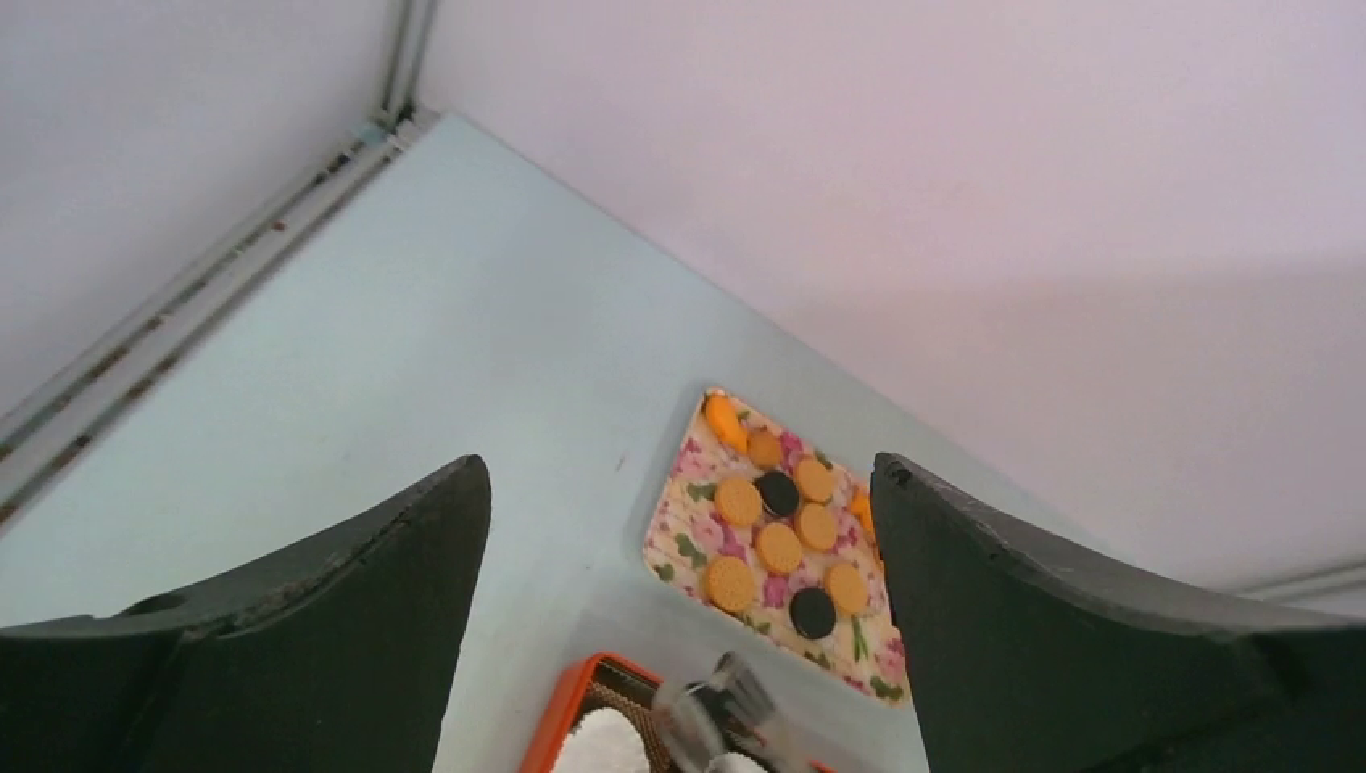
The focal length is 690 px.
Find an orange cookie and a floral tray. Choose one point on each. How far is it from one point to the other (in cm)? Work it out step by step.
Orange cookie: pixel (780, 546), depth ≈ 64.8 cm
Floral tray: pixel (860, 653), depth ≈ 64.5 cm
Offset across the image ≈ 12.4 cm
Depth offset = 64.8 − 64.5 = 0.3 cm
Distance = √(offset across the image² + depth offset²) = √(12.4² + 0.3²) = 12.4 cm
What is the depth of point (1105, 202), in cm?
58.6
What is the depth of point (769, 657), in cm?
60.0
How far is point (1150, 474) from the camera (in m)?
0.808
